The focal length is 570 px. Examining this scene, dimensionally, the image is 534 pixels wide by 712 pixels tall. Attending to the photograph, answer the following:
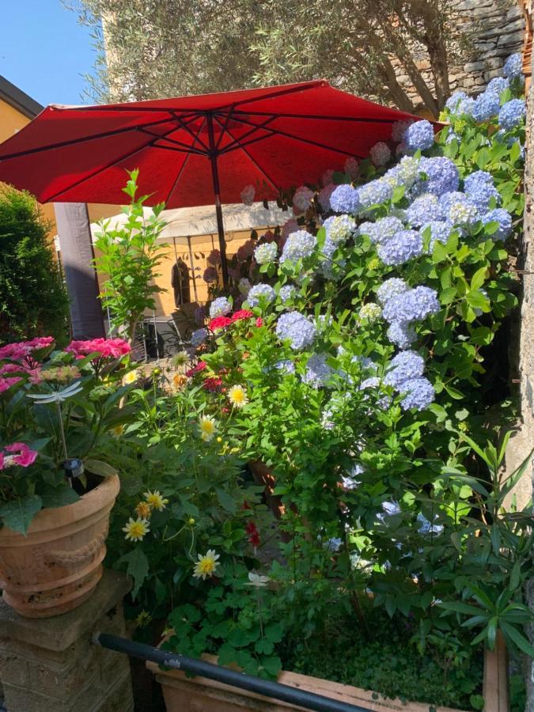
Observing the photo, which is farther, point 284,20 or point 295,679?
point 284,20

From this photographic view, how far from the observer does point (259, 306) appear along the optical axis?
277 centimetres

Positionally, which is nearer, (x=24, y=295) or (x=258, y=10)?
(x=24, y=295)

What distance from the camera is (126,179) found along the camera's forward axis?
4.35 metres

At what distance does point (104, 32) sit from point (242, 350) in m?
6.25

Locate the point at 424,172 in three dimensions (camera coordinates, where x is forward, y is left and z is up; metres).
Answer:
(2.85, -0.79, 0.91)

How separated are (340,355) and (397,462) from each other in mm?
586

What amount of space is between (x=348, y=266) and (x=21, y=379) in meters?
1.87

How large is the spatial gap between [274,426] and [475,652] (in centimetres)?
96

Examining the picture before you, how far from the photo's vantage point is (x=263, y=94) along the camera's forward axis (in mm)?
2570

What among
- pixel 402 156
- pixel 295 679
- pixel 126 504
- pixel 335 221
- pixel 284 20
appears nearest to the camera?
pixel 295 679

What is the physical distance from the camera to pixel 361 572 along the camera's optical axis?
1.71 m

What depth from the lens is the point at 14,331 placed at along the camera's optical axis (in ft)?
14.5

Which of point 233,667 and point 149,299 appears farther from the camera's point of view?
point 149,299

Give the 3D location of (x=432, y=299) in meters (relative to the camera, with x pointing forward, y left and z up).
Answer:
(2.43, -0.70, 0.24)

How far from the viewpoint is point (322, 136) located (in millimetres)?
3676

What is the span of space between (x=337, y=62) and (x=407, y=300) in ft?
14.2

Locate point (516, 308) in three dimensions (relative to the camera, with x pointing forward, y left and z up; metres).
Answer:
(2.94, -1.28, 0.25)

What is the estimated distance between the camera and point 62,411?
155cm

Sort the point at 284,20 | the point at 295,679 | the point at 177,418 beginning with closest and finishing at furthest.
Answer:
the point at 295,679 < the point at 177,418 < the point at 284,20

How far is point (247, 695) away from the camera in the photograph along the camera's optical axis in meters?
1.53

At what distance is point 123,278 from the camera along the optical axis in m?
2.75

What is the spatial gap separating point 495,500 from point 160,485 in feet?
3.24
